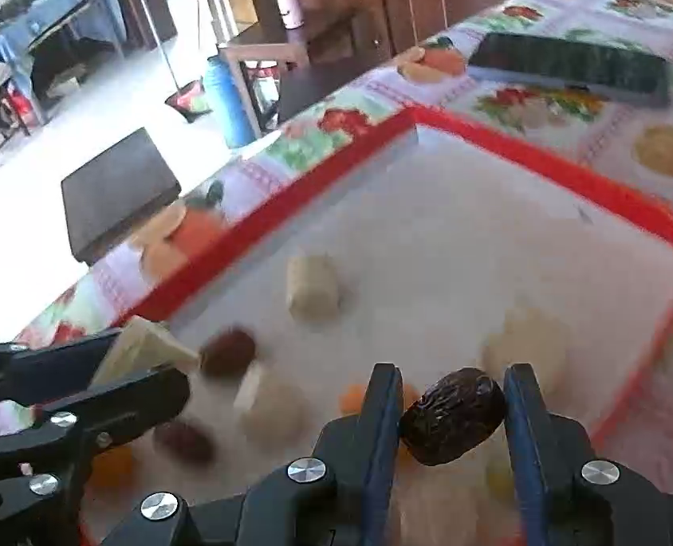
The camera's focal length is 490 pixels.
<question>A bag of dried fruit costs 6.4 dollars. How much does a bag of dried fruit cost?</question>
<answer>A bag of dried fruit costs 6.4 dollars.</answer>
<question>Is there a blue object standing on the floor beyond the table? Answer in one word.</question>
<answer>Yes</answer>
<question>Does point (163,231) lie beyond 40 cm of the camera? Yes or no?</question>
<answer>no</answer>
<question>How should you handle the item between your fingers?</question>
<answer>Hold it with a light, steady grip so it doesn't get squashed or slip out.</answer>
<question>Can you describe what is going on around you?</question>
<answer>I'm looking down at a shallow red-rimmed tray with a pale base, set on a tablecloth printed with fruit and flowers, and my gripper is holding a dark, wrinkled item. Several pale, brown and orange pieces lie in the tray, and another gripper on the left holds a pale piece. Beyond the table there are a dark-topped stool, wooden furniture and a bright floor.</answer>
